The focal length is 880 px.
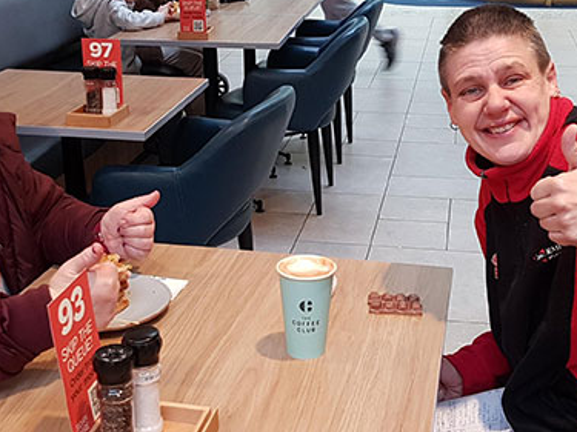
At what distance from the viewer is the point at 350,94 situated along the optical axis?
5.46m

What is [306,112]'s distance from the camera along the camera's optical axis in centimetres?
417

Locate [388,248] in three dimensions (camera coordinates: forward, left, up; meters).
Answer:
(3.99, -0.45, -0.15)

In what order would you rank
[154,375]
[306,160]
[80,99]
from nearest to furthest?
1. [154,375]
2. [80,99]
3. [306,160]

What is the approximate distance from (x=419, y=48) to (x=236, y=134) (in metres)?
5.79

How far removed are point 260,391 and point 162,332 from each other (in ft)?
0.89

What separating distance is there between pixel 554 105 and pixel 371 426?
2.16 ft

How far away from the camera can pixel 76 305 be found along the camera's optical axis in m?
1.21

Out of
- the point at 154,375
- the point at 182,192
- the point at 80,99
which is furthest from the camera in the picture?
the point at 80,99

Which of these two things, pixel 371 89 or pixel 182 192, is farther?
pixel 371 89

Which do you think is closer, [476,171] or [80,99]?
[476,171]

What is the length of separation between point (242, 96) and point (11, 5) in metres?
1.63

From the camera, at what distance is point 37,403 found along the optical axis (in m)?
1.40

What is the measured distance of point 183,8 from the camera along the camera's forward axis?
4384 millimetres

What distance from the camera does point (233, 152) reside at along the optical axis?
275 cm

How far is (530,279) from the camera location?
151cm

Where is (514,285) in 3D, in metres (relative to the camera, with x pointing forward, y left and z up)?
(1.55, -0.39, -0.12)

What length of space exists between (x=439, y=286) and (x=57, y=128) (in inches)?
71.7

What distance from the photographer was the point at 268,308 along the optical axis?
1682 mm

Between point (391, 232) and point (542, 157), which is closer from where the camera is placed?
point (542, 157)

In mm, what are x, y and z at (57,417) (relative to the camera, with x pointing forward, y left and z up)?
(1360, 359, -314)

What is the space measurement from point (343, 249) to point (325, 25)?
7.12 ft

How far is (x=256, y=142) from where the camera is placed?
9.26 ft
